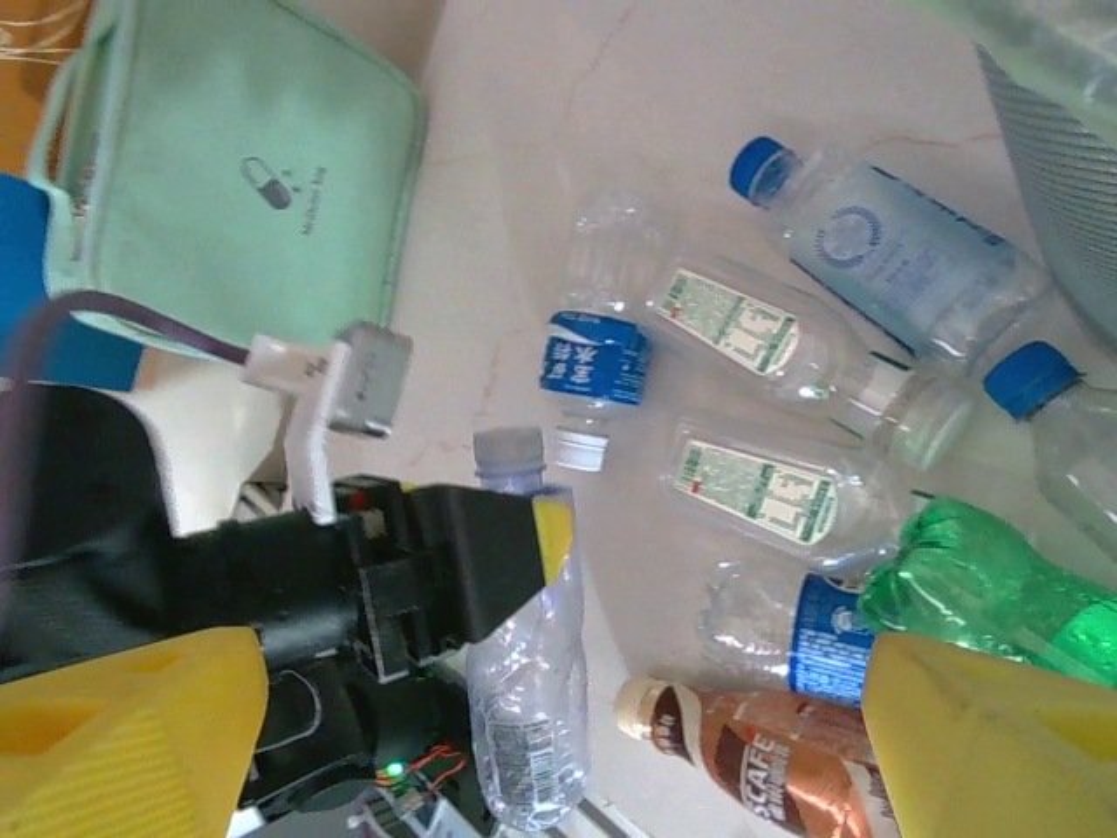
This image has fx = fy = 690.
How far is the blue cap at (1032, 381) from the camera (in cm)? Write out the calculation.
Actual size ~ 2.4 cm
Edge pixels: (1012, 353), (1046, 401)
Apparent size = sqrt((1046 - 1012)**2 + (401 - 353)**2) = 59 px
Depth = focal length * actual size / apparent size = 690 * 2.4 / 59 = 28.1 cm
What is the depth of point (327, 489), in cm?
24.8
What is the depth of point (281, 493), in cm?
66.9
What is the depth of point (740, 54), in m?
0.416
